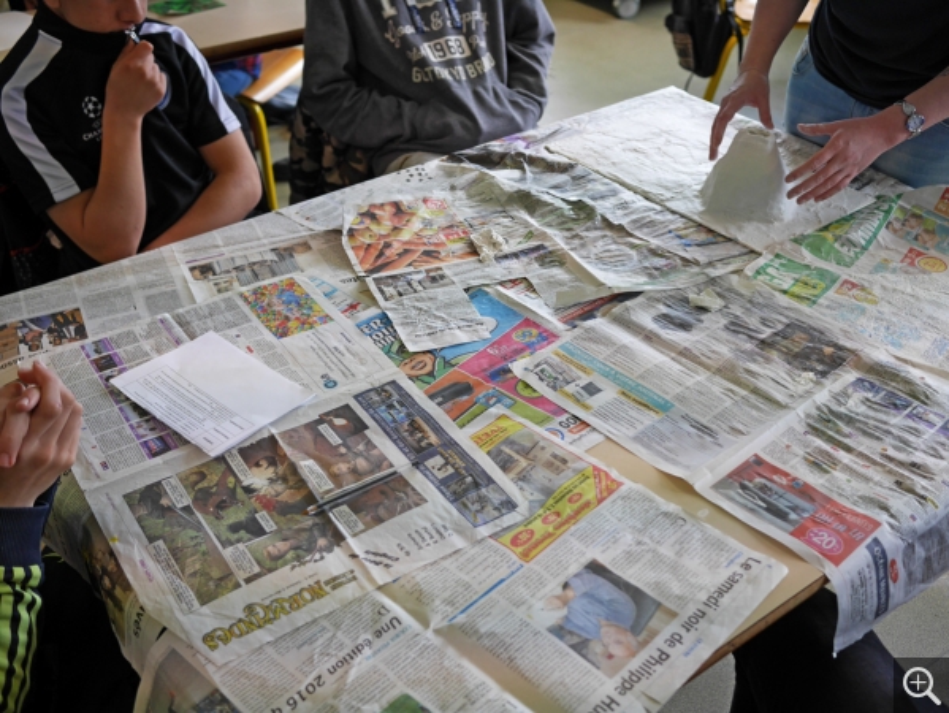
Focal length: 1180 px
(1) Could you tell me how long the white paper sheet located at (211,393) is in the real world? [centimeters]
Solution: about 19.0cm
